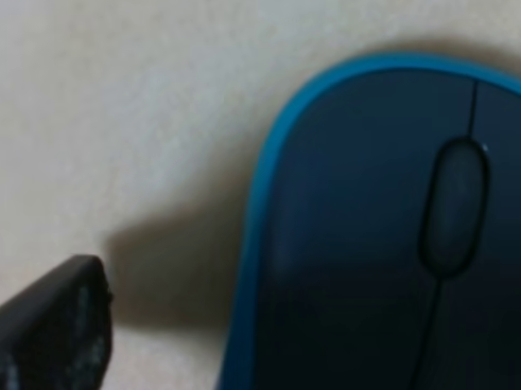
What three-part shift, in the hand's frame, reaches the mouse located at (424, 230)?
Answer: Right 10 mm; up 25 mm; back 16 mm.
